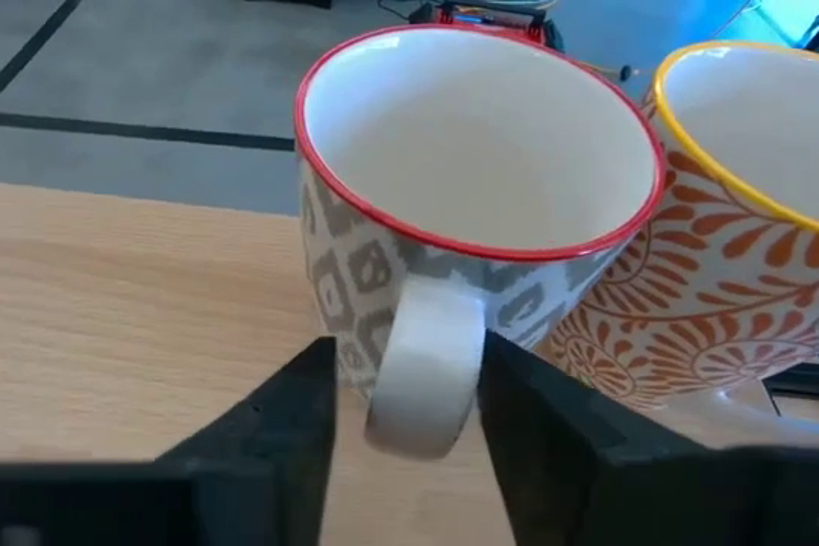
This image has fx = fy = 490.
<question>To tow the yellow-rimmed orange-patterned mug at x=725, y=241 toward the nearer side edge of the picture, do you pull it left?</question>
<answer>No</answer>
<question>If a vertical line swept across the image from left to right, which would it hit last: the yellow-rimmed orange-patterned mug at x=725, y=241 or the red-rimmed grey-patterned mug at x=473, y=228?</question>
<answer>The yellow-rimmed orange-patterned mug</answer>
